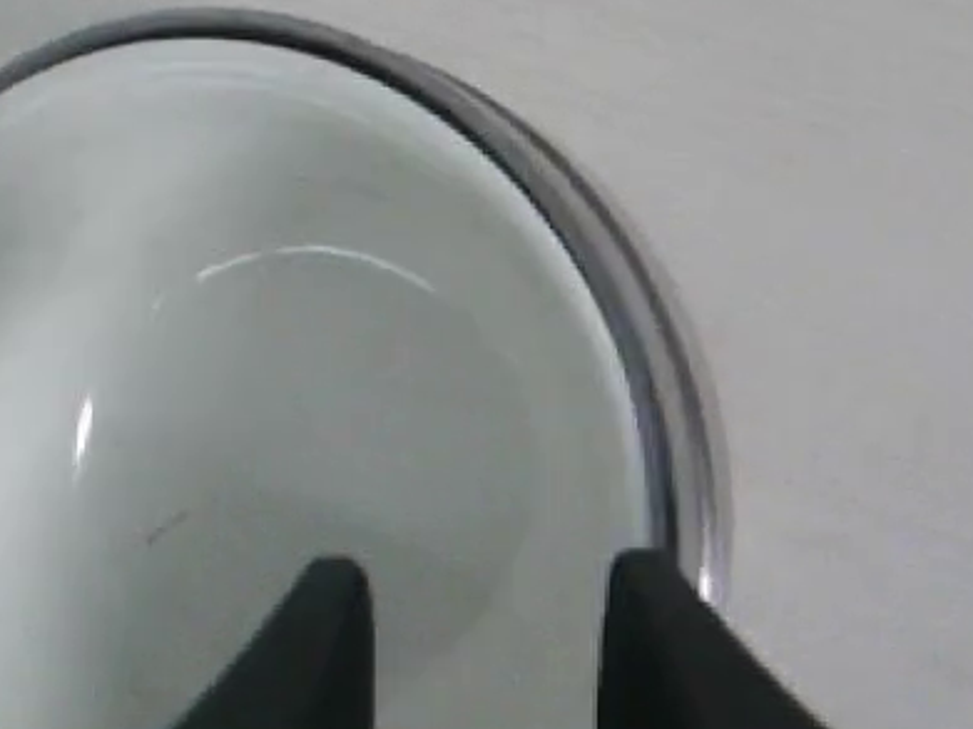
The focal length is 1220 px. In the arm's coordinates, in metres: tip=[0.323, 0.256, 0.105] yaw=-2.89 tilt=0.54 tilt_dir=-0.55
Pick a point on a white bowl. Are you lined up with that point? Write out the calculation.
White bowl: pixel (192, 471)
Going straight down, the gripper lands at: (699, 517)
Error right in the picture ≈ -0.087 m
Error up in the picture ≈ 0.006 m
Picture right, in the arm's axes = (cos(yaw), sin(yaw)) = (cos(-2.89), sin(-2.89)) = (-0.969, -0.249)
Picture up, in the arm's axes = (-sin(yaw), cos(yaw)) = (0.249, -0.969)
Move = error right × picture right + error up × picture up = -0.087 × (-0.969, -0.249) + 0.006 × (0.249, -0.969) = (0.086, 0.016) m
Goal = tip + move = (0.323, 0.256) + (0.086, 0.016) = (0.409, 0.272) m
Distance to move = √(0.086² + 0.016²) = 0.087 m
Lined up (within 0.02 m)? 0.087 ≥ 0.02, so no
